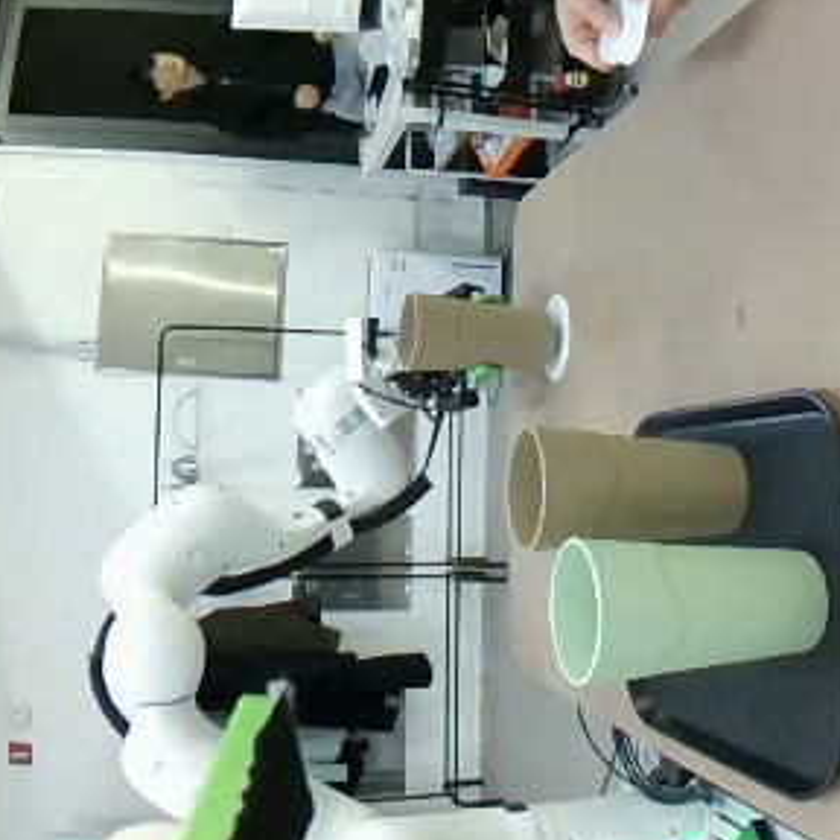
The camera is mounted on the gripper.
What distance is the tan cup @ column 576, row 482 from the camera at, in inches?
About 26.9 in from the camera.
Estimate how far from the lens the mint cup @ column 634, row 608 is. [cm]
58.0 cm.
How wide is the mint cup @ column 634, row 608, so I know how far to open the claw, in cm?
The mint cup @ column 634, row 608: about 7.3 cm.
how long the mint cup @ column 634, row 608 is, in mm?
About 172 mm, I think.
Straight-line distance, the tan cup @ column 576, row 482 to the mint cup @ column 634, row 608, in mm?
~124 mm
